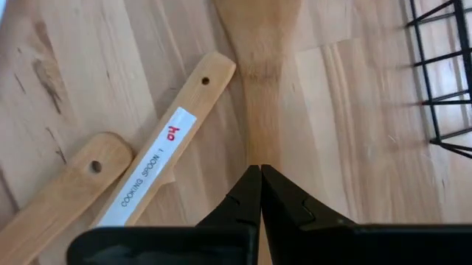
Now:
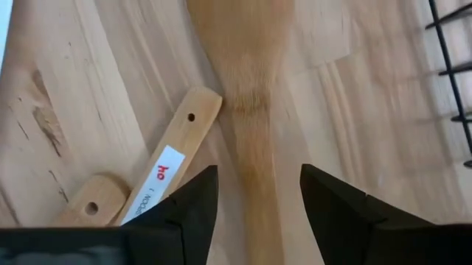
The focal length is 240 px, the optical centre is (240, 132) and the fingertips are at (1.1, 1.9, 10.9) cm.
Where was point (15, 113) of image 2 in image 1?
[13, 65]
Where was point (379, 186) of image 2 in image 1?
[368, 158]
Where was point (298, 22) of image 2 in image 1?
[307, 2]
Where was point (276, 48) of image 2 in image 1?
[289, 23]
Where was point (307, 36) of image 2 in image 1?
[315, 17]
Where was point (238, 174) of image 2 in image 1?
[245, 138]
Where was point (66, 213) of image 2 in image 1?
[68, 172]
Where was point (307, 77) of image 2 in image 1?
[311, 55]
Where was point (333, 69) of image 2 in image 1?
[335, 50]
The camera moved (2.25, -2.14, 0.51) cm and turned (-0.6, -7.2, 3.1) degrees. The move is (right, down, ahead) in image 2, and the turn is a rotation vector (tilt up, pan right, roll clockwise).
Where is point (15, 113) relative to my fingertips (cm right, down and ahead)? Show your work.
In image 1: (13, 65)
Lens distortion: small
Corrected for the turn = (13, 65) rotated by (0.6, 7.2, -3.1) degrees = (61, 80)
Disparity in x = 61 - 15 = 46 px
Pixels from centre = 61 - 240 = -179 px
Depth = (focal length · move right - pixels from centre · move ahead) / disparity = (240 · 2.25 - (-179) · 0.51) / 46 = (540 - (-91.29)) / 46 = 631.29 / 46 = 13.7 cm
Right of the camera ≈ -13.0 cm
Down from the camera ≈ -1.1 cm
Offset = (right, down, depth) - fingertips = (-13.0, -1.1, 13.7) - (1.1, 1.9, 10.9) = (-14.1, -3.0, 2.8) cm
Would closing now pinch that exact spot? no
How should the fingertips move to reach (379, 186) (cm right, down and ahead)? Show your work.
In image 1: (368, 158)
Lens distortion: small
Corrected for the turn = (368, 158) rotated by (0.6, 7.2, -3.1) degrees = (411, 149)
Disparity in y = 149 - 186 = -37 px
Pixels from centre = 149 - 132 = 17 px
Depth = (focal length · move down - pixels from centre · move ahead) / disparity = (240 · (-2.14) - 17 · 0.51) / (-37) = (-513.6 - 8.67) / (-37) = -522.27 / (-37) = 14.1 cm
Right of the camera = (x - centre x) · depth / focal length = (379 - 240) · 14.1 / 240 = 8.2 cm
Down from the camera = (y - centre y) · depth / focal length = (186 - 132) · 14.1 / 240 = 3.2 cm
Offset = (right, down, depth) - fingertips = (8.2, 3.2, 14.1) - (1.1, 1.9, 10.9) = (7.1, 1.3, 3.2) cm
Would closing now pinch that exact spot? no
